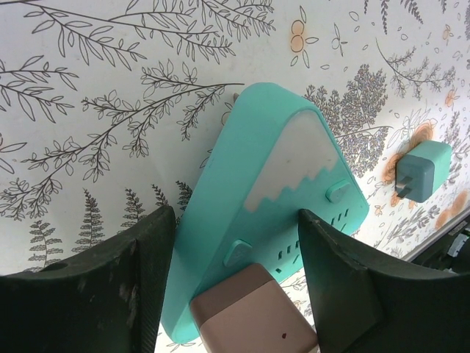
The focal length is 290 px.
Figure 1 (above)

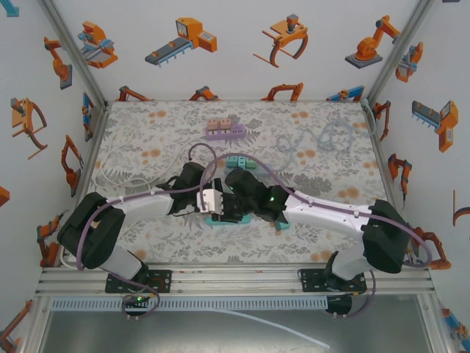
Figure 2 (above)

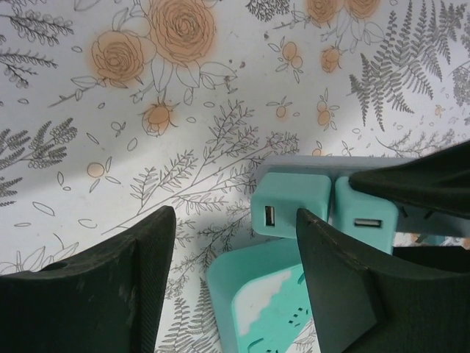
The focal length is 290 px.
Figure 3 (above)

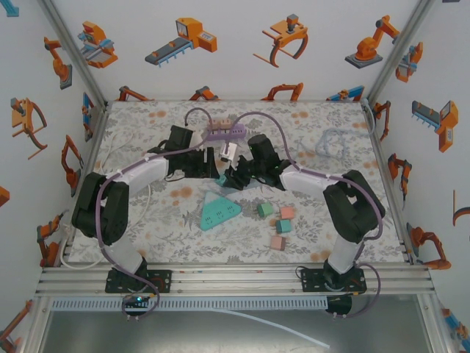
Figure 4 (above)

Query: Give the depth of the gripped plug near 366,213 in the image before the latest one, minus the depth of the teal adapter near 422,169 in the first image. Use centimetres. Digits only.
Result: -11.3
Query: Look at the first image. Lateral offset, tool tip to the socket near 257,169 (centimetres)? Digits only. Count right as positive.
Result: 0.9
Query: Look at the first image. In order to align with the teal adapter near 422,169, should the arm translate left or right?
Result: right
